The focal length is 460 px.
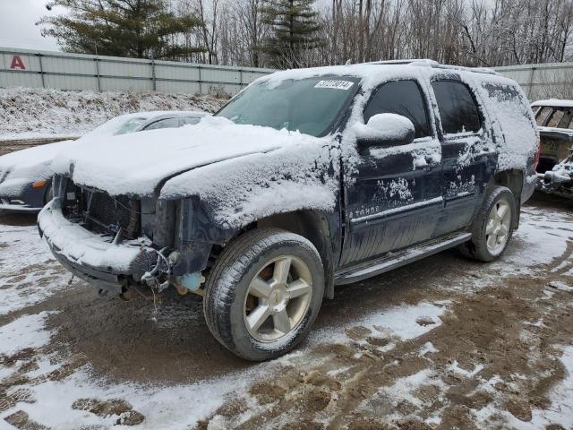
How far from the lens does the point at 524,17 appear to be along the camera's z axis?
29.7 metres

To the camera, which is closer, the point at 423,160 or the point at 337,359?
the point at 337,359

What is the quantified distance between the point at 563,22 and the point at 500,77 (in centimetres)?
2968

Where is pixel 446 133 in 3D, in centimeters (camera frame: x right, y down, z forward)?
(141, -71, 404)

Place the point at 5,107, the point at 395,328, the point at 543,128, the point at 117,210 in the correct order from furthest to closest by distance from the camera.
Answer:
the point at 5,107
the point at 543,128
the point at 395,328
the point at 117,210

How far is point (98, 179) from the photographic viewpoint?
2787 mm

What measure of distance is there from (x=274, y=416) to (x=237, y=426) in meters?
0.21

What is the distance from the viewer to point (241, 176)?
271 centimetres

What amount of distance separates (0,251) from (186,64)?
23.8 m

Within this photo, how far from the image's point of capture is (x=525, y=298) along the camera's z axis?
160 inches

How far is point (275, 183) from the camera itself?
9.39ft

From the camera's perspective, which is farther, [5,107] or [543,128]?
[5,107]

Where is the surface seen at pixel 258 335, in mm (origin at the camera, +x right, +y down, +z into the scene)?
(-181, 771, 2936)

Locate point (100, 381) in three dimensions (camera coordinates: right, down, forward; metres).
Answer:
(-1.12, 1.00, 2.77)

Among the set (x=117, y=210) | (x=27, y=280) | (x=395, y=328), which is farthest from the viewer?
(x=27, y=280)

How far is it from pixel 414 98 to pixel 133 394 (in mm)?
3061

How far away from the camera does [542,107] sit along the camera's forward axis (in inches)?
346

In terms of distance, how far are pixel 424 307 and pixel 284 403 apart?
1756mm

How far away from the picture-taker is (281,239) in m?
2.87

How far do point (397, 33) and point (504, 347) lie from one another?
69.6 ft

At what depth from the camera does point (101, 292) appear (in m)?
3.22

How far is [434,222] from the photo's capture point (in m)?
4.04

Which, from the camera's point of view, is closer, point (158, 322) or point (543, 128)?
point (158, 322)
